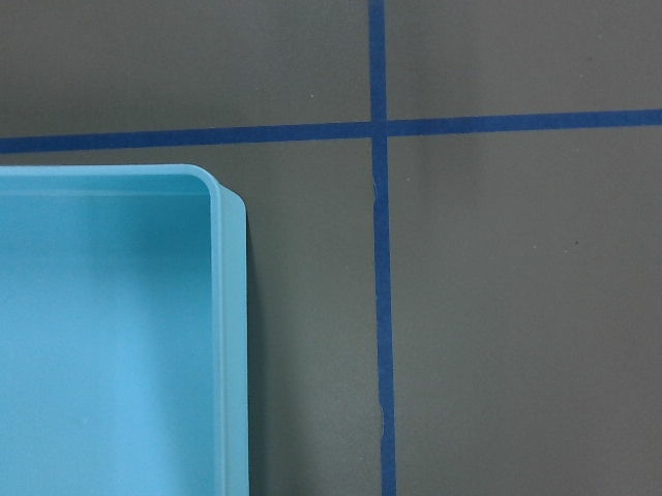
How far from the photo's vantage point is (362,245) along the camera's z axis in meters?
0.32

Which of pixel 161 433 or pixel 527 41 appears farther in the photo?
pixel 161 433

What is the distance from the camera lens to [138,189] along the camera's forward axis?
0.31 meters

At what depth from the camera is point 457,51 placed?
30.7 cm

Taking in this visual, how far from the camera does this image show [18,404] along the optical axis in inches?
12.83

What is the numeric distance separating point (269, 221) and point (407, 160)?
0.10 metres

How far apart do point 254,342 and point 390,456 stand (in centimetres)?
12.2

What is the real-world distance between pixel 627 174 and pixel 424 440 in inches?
8.78

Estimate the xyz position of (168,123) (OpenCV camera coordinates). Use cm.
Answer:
(-10.7, -8.1, 31.4)

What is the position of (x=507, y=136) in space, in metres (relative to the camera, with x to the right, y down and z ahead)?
(0.115, -0.071, 0.311)

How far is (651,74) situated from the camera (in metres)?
0.31

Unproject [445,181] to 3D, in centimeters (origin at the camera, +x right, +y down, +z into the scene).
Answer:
(7.5, -4.3, 31.4)

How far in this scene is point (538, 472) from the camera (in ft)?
1.08

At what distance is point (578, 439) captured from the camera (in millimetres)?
326

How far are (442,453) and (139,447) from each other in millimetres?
208

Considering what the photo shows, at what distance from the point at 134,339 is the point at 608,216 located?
1.068 feet

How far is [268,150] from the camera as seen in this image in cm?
31.4

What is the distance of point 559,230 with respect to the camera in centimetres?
31.5

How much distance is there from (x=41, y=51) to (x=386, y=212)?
0.25 metres
